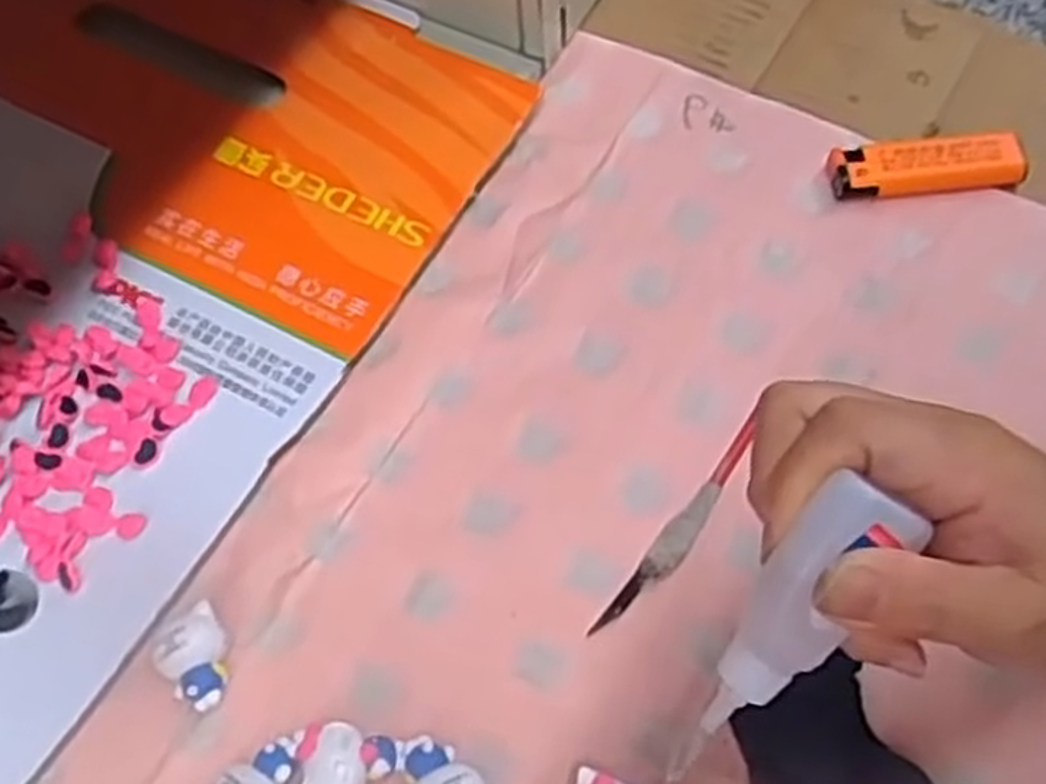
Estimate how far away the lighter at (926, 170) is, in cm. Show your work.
Edges: (826, 174), (1026, 158)
Real size ≈ 8.7 cm
Apparent size = √((1026 − 826)² + (174 − 158)²) = 201 px
Focal length ≈ 1140 px
Depth = focal length × real size / apparent size = 1140 × 8.7 / 201 = 49.3 cm
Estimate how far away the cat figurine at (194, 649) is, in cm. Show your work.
Edges: (200, 600), (200, 713)
Real size ≈ 3.9 cm
Apparent size = 713 − 600 = 113 px
Depth = focal length × real size / apparent size = 1140 × 3.9 / 113 = 39.3 cm
